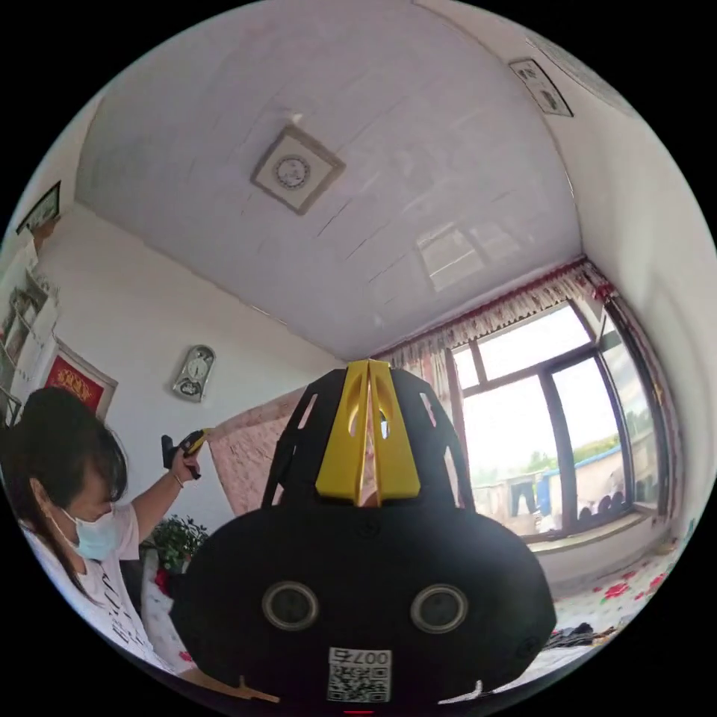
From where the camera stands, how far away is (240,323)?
1.987 meters

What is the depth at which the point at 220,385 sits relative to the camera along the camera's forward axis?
5.484 ft

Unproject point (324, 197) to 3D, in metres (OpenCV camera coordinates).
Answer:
(-0.236, -1.137, 1.141)

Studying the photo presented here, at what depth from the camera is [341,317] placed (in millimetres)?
2231

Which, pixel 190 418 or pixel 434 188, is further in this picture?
pixel 190 418

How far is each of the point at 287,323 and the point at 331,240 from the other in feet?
3.875

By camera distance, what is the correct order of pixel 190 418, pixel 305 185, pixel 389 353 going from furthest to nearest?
pixel 389 353 → pixel 190 418 → pixel 305 185

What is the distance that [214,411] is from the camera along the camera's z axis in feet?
5.137

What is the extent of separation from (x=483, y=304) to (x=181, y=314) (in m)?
2.948

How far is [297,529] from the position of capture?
1.70 inches

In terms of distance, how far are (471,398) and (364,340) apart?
1393 mm

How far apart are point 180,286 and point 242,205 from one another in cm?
109.8

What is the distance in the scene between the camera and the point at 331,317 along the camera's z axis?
2.241 metres

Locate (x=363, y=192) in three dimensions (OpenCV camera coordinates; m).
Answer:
(0.025, -1.147, 1.110)

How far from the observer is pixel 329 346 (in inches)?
106.35

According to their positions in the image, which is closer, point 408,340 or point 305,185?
point 305,185

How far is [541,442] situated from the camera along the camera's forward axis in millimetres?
1262

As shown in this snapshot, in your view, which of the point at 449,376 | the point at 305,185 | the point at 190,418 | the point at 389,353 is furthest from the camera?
the point at 389,353

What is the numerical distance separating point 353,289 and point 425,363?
3.383ft

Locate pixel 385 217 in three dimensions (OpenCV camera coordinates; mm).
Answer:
(181, -1056, 1274)

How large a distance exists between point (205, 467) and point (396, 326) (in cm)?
230.4

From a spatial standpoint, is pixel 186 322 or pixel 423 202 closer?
pixel 423 202

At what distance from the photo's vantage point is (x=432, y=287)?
5.929ft
